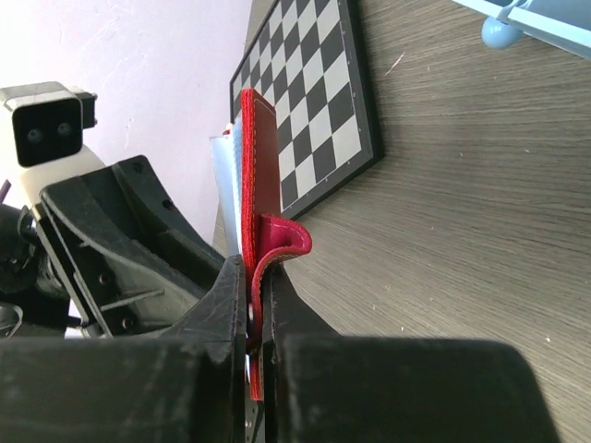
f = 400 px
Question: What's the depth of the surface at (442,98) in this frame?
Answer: Its depth is about 29.2 cm.

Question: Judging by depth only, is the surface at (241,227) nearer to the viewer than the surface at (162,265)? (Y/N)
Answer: Y

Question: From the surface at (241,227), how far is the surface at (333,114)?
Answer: 27.5 cm or so.

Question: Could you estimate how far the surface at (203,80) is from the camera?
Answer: I'd say 73.7 cm.

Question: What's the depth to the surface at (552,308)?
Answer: Roughly 21.3 cm.

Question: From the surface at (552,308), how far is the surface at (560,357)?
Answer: Estimated: 2.4 cm.

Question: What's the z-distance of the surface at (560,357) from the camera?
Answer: The camera is 20.8 cm from the surface at (560,357).

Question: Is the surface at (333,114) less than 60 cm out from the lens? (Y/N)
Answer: Y

